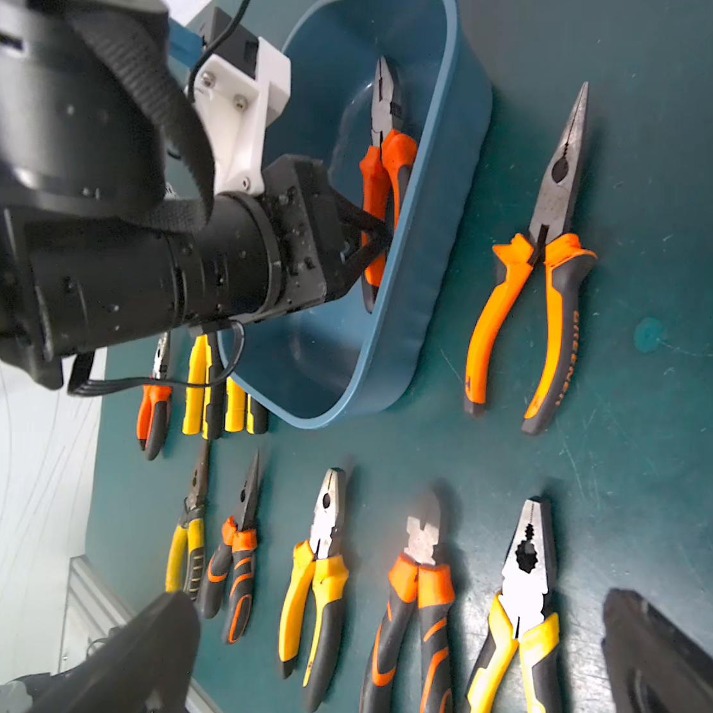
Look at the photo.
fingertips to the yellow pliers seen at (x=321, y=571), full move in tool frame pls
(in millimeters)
Left 49 mm, then down 165 mm, then forward 154 mm.
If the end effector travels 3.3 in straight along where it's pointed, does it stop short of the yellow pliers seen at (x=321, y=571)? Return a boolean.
True
